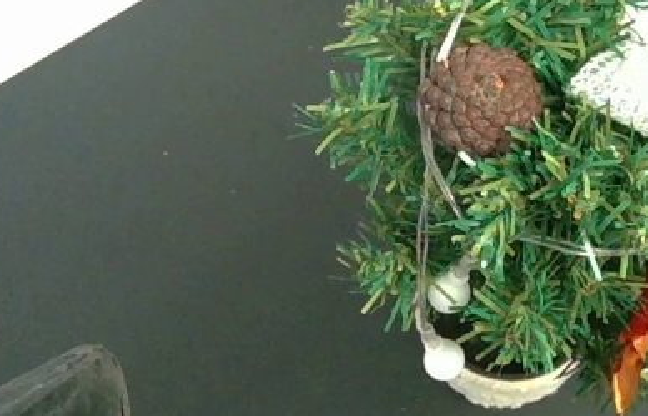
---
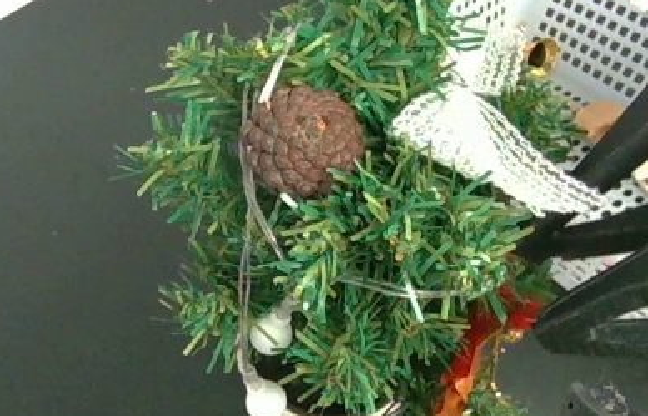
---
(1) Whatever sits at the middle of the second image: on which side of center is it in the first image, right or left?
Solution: right
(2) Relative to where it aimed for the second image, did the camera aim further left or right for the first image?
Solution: left
